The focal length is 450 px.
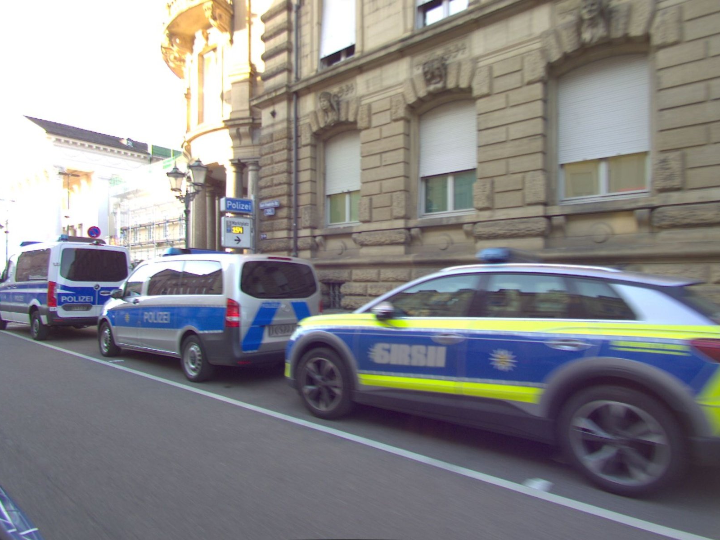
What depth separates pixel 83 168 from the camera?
2277 inches

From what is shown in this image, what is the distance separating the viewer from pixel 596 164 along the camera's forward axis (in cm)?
960

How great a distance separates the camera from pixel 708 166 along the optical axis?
790 centimetres

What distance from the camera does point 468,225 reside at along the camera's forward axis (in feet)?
35.3

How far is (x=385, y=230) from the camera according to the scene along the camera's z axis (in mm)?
12188

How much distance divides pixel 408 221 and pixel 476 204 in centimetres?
177

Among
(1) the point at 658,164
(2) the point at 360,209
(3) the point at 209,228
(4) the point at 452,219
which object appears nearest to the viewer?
(1) the point at 658,164

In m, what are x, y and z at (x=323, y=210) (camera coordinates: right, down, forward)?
(-1.18, -1.84, 14.25)

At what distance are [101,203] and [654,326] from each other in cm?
6795

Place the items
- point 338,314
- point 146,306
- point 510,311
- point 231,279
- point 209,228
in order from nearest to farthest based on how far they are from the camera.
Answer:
point 510,311 → point 338,314 → point 231,279 → point 146,306 → point 209,228

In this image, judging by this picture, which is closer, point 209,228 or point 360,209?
point 360,209

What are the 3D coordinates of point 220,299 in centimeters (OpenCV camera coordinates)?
(-191, 39, 609)

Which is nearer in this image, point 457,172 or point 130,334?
point 130,334

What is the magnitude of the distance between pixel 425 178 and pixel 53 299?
9514mm

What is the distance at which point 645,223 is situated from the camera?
28.2 feet

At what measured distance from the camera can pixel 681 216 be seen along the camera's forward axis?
8050mm

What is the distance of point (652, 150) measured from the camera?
28.9 ft

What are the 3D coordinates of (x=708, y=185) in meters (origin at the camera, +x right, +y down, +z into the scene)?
(5.98, -1.42, 7.86)

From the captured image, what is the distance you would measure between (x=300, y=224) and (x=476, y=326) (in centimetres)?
1104

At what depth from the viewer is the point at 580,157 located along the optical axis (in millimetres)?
9633

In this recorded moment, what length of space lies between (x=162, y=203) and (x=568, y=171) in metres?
47.3

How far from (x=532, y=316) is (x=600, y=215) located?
670cm

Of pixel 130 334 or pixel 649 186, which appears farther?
pixel 649 186
